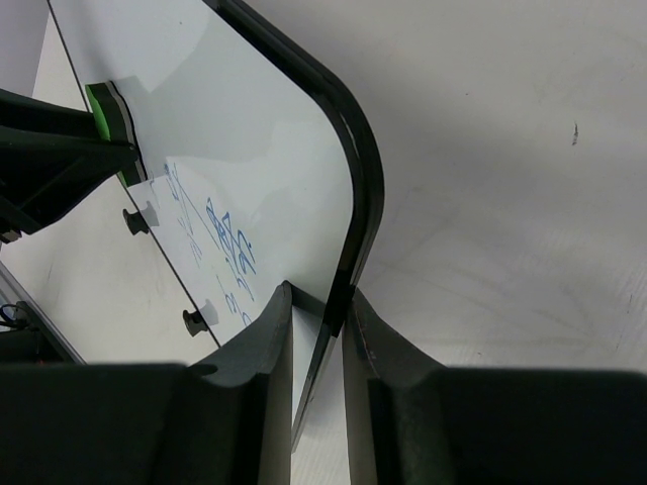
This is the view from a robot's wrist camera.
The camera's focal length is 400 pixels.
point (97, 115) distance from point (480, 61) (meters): 0.259
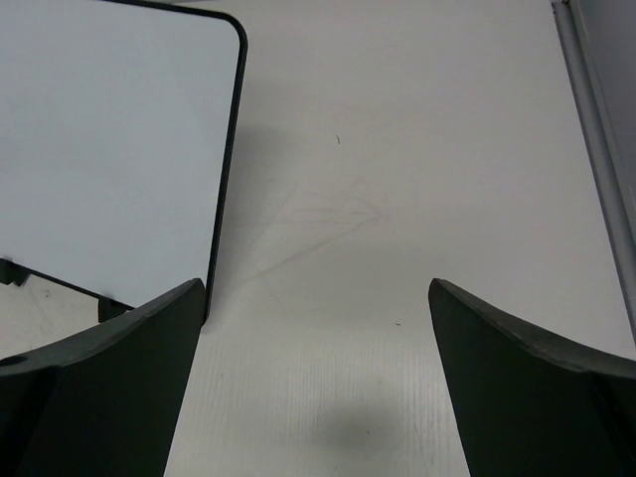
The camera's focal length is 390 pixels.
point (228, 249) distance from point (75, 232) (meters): 0.167
